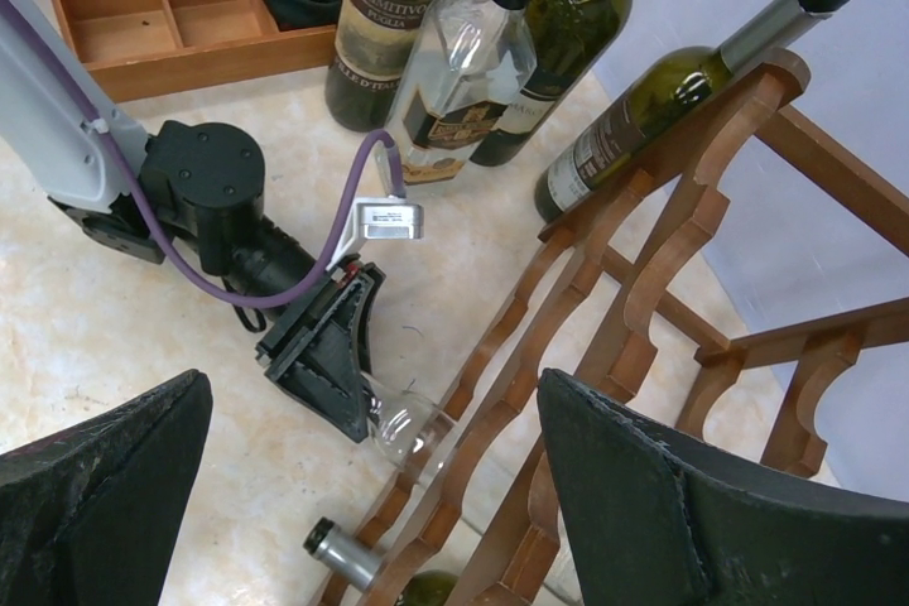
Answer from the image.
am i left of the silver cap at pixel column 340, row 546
No.
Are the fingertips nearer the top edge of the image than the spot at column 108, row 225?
No.
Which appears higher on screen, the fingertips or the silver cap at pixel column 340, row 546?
The fingertips.
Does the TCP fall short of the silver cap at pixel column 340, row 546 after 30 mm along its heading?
Yes.
